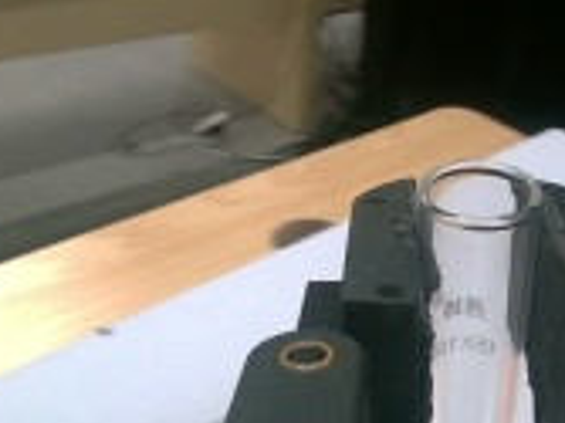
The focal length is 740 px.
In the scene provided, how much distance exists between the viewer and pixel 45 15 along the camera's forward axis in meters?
1.54

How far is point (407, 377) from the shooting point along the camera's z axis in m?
0.08

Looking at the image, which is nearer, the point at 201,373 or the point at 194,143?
the point at 201,373

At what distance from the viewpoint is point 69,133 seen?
2.00 meters

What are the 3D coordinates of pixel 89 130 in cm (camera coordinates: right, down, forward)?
(-49.0, -21.0, 201.6)

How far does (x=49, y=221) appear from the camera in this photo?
5.414 feet

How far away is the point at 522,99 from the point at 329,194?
3.244 feet

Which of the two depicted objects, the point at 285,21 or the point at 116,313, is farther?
the point at 285,21

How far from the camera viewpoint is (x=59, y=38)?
1581mm

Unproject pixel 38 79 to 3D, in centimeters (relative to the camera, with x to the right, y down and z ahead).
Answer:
(-69.4, -38.2, 227.4)

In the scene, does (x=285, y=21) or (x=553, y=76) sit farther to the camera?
(x=285, y=21)

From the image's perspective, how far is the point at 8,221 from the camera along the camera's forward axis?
164.6 centimetres

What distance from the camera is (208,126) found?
6.690 feet

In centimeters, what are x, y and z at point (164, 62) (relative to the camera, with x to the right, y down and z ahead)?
(-36.2, -47.0, 242.2)

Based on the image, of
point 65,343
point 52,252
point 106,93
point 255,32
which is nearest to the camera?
point 65,343

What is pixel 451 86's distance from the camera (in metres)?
1.50

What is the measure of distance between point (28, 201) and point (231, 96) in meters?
0.72

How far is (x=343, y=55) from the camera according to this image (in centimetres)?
191.8

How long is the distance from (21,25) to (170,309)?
1298mm

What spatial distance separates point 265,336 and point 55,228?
1.35 m

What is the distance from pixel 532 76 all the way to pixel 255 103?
97.1 centimetres

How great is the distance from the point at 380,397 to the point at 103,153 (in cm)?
189.3

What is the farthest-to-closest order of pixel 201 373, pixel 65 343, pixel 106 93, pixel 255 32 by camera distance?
pixel 106 93, pixel 255 32, pixel 65 343, pixel 201 373
